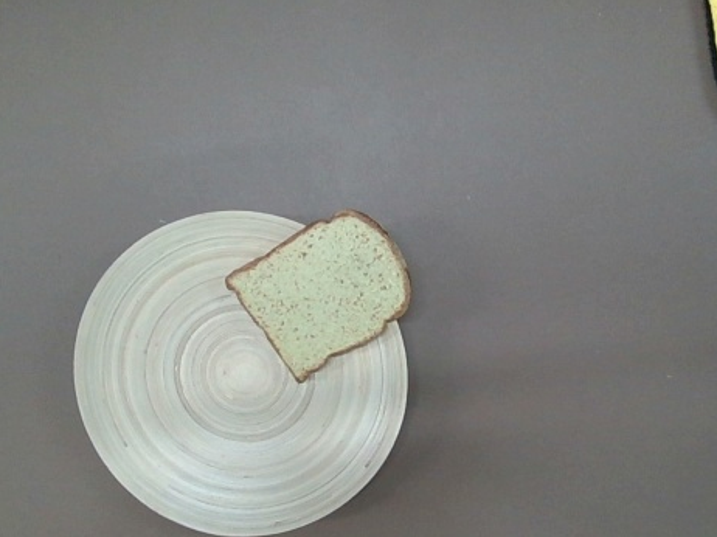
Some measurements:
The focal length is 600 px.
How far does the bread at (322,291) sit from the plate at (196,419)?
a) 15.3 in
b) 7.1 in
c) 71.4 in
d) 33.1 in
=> b
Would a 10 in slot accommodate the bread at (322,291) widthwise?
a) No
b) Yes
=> b
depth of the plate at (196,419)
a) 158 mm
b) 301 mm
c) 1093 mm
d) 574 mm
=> d
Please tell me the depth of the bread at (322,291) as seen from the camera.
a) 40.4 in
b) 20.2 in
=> b
